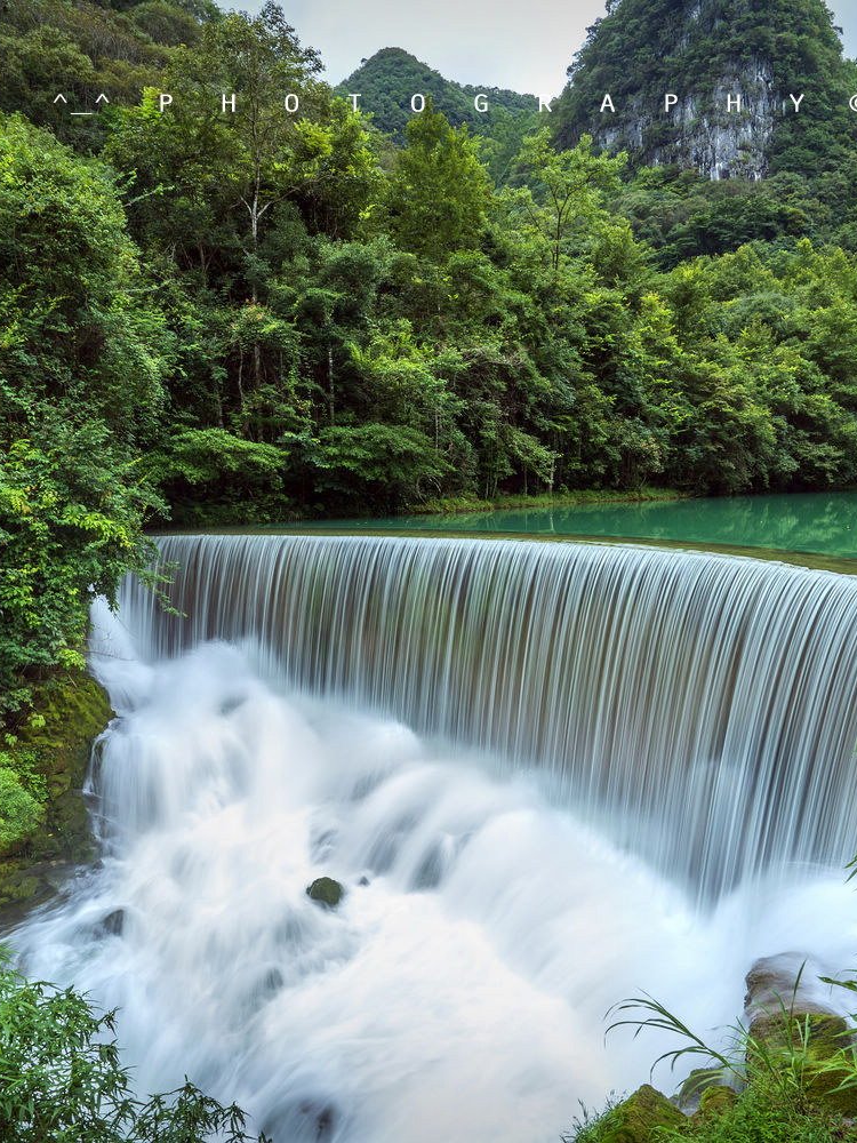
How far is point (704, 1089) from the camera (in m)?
3.58
